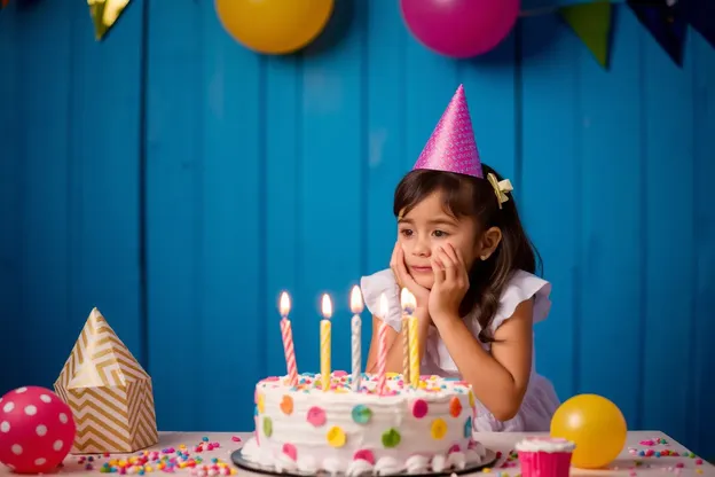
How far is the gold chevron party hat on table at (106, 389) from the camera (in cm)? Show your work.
Endpoints: (92, 309), (133, 452)
Real span: about 16.6 cm
Span in the image = sqrt((133 - 92)^2 + (452 - 309)^2) = 149 px
Focal length: about 1660 px
Distance from the camera = focal length * real span / span in the image = 1660 * 16.6 / 149 = 184.9 cm
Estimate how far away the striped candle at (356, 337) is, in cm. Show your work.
Endpoints: (356, 284), (356, 391)
Real span: about 11.3 cm
Span in the image = 391 - 284 = 107 px
Distance from the camera = focal length * real span / span in the image = 1660 * 11.3 / 107 = 175.3 cm
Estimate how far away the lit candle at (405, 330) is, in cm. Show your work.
Endpoints: (407, 289), (407, 384)
Real span: about 10.2 cm
Span in the image = 384 - 289 = 95 px
Distance from the camera = focal length * real span / span in the image = 1660 * 10.2 / 95 = 178.2 cm
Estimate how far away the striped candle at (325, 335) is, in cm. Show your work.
Endpoints: (327, 293), (324, 390)
Real span: about 10.3 cm
Span in the image = sqrt((327 - 324)^2 + (390 - 293)^2) = 97 px
Distance from the camera = focal length * real span / span in the image = 1660 * 10.3 / 97 = 176.3 cm
